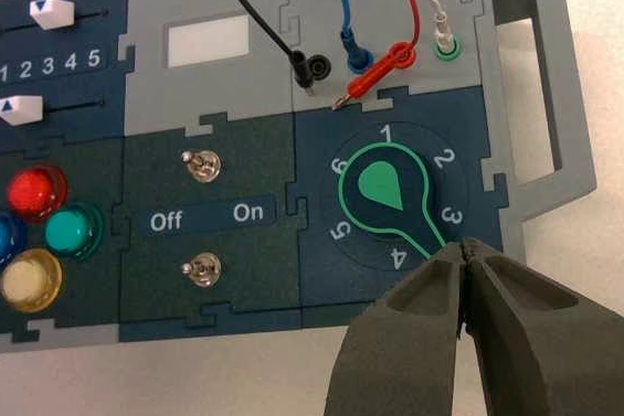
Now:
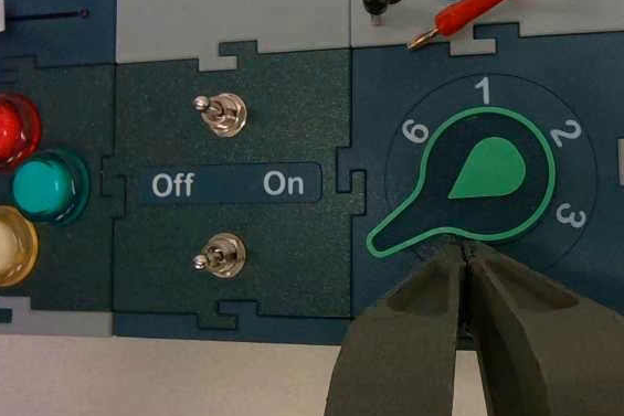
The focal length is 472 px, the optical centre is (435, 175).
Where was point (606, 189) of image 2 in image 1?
[475, 194]
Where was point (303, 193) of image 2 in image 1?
[262, 218]
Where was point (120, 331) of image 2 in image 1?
[125, 338]
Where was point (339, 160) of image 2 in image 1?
[288, 191]
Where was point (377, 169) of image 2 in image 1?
[314, 195]
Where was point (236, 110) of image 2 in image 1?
[213, 162]
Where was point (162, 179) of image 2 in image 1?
[158, 217]
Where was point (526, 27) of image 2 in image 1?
[412, 88]
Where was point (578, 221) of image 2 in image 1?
[457, 219]
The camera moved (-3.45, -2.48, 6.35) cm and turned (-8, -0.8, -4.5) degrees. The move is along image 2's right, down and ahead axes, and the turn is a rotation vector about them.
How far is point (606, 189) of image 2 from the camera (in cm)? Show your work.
Same point in image 1: (475, 194)
Lens distortion: small
Corrected for the turn = (475, 194) rotated by (8, 0.8, 4.5) degrees = (483, 131)
Disparity in x = 483 - 606 = -123 px
Pixels from centre = 483 - 435 = 48 px
Depth = (focal length × move right - pixels from centre × move ahead) / disparity = (472 × (-3.45) - 48 × 6.35) / (-123) = (-1628.4 - 304.8) / (-123) = -1933.2 / (-123) = 15.7 cm
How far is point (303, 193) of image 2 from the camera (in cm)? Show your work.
Same point in image 1: (262, 218)
Lens distortion: small
Corrected for the turn = (262, 218) rotated by (8, 0.8, 4.5) degrees = (269, 139)
Disparity in y = 139 - 193 = -54 px
Pixels from centre = 139 - 175 = -36 px
Depth = (focal length × move down - pixels from centre × move ahead) / disparity = (472 × (-2.48) - (-36) × 6.35) / (-54) = (-1170.56 - (-228.6)) / (-54) = -941.96 / (-54) = 17.4 cm
